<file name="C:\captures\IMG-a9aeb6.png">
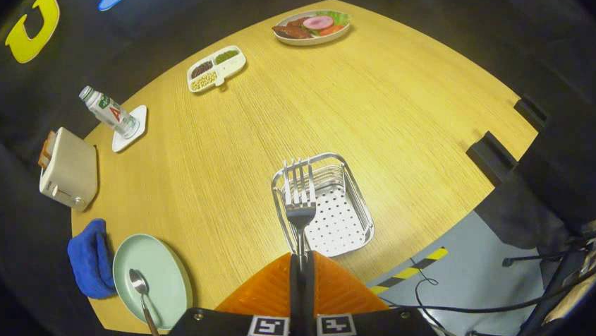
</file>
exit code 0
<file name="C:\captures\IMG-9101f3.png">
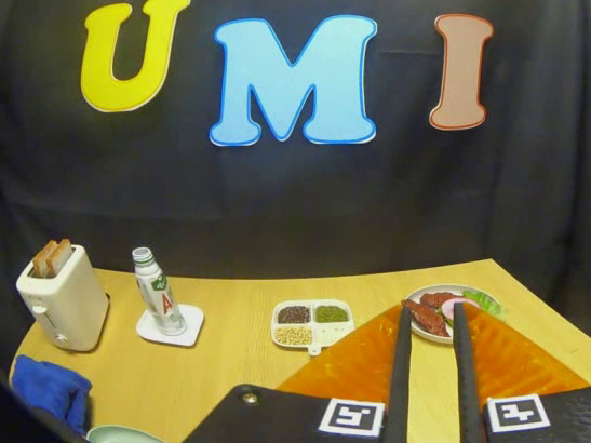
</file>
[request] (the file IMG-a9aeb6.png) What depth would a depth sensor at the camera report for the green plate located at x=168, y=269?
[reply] Approximately 289 millimetres
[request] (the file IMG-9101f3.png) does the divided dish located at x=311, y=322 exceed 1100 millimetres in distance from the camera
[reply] No
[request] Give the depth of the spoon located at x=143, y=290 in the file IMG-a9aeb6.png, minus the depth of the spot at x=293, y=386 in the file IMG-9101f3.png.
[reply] 179 millimetres
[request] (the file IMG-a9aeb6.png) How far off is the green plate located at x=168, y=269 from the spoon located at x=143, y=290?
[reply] Approximately 87 millimetres
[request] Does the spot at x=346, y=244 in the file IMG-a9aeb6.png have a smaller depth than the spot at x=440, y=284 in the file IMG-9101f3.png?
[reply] Yes
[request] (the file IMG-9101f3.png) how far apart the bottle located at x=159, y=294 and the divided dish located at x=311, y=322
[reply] Approximately 308 millimetres
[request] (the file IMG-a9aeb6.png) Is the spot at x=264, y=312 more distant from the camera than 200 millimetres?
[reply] No
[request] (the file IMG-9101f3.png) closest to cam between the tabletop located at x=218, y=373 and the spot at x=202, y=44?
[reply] The tabletop located at x=218, y=373
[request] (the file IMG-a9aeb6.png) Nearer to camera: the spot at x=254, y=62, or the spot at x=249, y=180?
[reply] The spot at x=249, y=180
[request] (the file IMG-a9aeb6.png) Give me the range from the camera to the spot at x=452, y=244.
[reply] Approximately 870 millimetres
